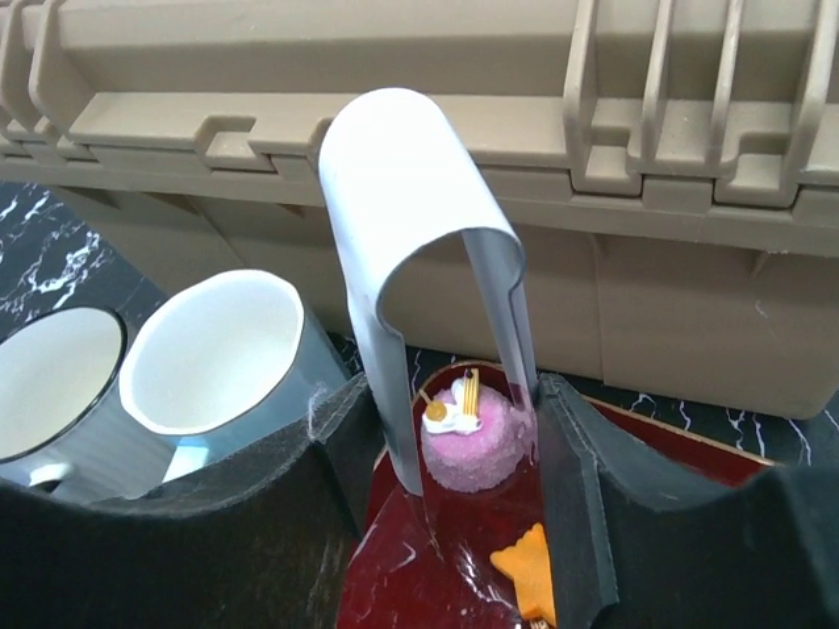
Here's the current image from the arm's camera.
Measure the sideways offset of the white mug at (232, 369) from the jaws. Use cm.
left: 9.8
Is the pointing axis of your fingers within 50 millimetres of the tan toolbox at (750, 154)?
No.
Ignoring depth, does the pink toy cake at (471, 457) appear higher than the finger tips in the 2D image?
No.
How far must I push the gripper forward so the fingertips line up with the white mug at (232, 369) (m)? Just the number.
0.056
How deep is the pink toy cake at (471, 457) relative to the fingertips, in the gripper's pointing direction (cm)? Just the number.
4.5
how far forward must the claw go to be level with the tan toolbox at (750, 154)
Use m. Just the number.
0.045
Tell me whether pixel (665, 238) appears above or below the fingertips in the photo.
Above.
